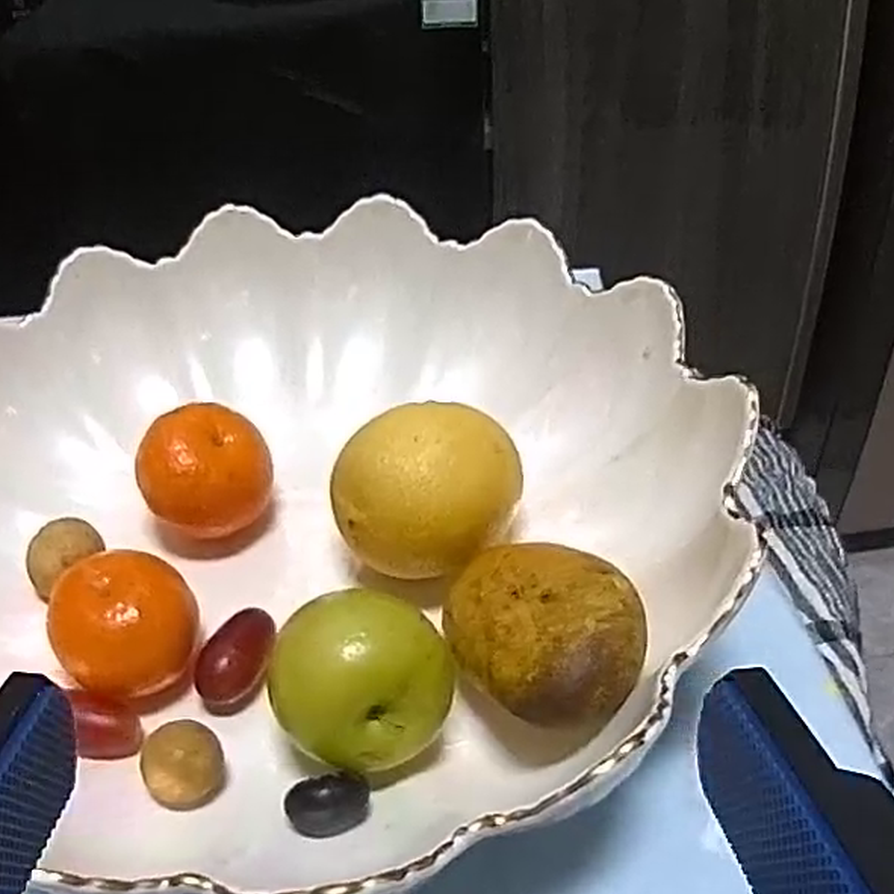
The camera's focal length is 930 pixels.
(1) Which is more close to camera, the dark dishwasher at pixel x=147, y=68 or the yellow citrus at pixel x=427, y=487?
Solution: The yellow citrus is closest.
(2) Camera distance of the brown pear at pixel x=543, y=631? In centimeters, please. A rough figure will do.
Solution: Approximately 22 centimeters.
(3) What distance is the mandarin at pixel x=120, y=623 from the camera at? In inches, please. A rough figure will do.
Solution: It's 10 inches away.
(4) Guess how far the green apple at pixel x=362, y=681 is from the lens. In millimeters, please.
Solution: Depth: 221 millimeters.
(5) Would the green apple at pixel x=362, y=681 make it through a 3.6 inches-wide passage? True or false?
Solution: true
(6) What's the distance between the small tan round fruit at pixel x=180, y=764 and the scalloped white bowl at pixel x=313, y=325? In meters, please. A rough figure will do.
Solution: It's about 0.20 meters.
